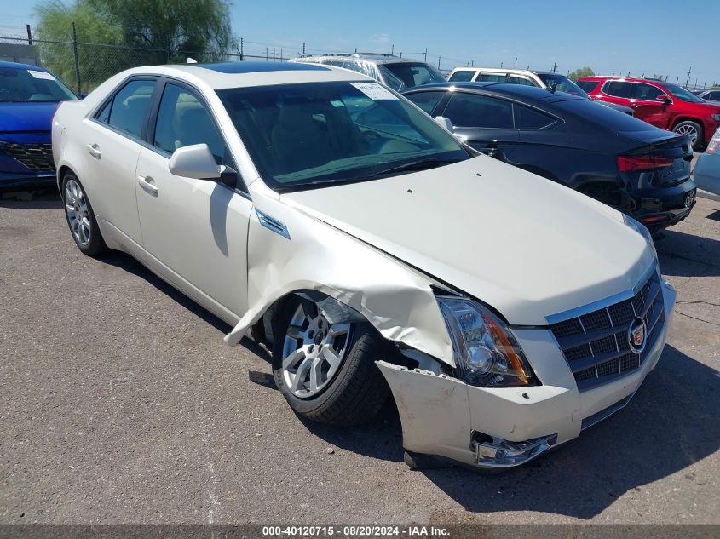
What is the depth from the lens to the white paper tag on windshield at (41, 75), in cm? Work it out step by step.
Edge pixels: (28, 73), (54, 76)
Physical span across the line of sight: about 35.9 cm
Span in pixels = sqrt((54 - 28)^2 + (76 - 73)^2) = 26 px
Focal length: about 620 px
Distance from the camera = focal length * physical span / span in pixels = 620 * 35.9 / 26 = 856.1 cm
